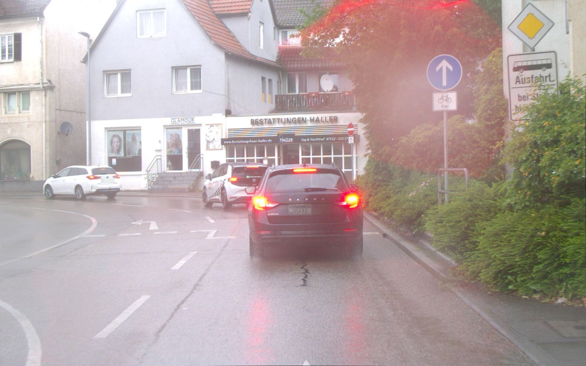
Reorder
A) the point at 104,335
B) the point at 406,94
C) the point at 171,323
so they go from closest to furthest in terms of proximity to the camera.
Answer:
the point at 104,335
the point at 171,323
the point at 406,94

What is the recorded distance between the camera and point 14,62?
5561 centimetres

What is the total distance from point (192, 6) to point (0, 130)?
13.0m

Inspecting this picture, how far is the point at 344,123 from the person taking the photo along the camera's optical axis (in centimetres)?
4924

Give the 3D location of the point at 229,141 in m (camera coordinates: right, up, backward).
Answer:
(-3.01, 1.82, -51.30)

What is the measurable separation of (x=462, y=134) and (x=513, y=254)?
1058cm

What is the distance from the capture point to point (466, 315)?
34.2 ft

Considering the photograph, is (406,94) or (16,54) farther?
(16,54)

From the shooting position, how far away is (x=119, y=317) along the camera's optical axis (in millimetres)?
10748

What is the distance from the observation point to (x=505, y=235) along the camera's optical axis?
11.8 metres

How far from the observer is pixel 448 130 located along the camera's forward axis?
867 inches

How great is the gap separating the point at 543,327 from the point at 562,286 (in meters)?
1.59

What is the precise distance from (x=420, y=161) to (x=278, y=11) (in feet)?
126

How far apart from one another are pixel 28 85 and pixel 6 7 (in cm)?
471

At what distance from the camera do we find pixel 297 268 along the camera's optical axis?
14985 mm

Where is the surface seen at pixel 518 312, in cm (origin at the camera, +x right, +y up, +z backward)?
(226, -132, -1041)

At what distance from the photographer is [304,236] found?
49.6ft

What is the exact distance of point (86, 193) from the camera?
149 feet

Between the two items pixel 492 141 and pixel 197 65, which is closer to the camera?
pixel 492 141

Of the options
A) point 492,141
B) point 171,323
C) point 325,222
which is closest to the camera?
point 171,323

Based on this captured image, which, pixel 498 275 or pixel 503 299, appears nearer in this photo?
pixel 498 275

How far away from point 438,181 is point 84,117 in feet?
135

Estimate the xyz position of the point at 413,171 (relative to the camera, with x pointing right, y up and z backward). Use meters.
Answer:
(2.56, 0.15, -21.95)
